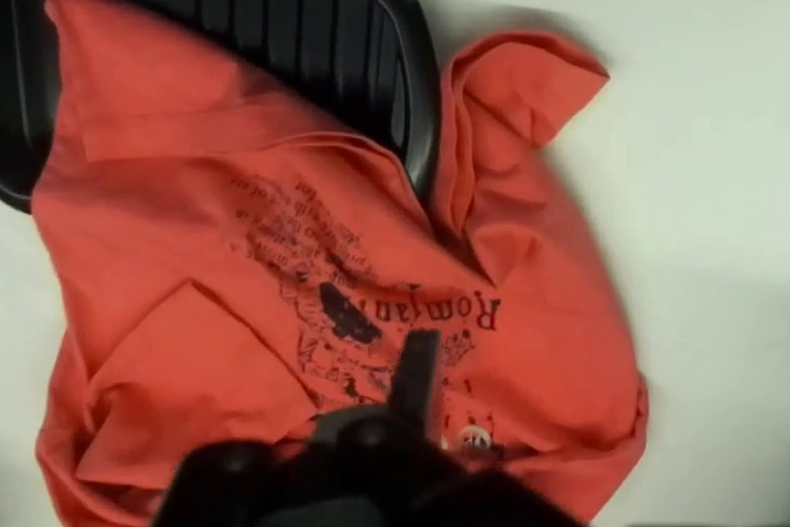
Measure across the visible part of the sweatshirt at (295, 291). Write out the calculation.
Real span: about 31.0 cm
Opposite edges: (63, 297), (612, 283)
Span in pixels = sqrt((612 - 63)^2 + (297 - 283)^2) = 549 px
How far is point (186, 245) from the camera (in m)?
0.401
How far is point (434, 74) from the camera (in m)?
0.356
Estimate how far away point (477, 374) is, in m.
0.417
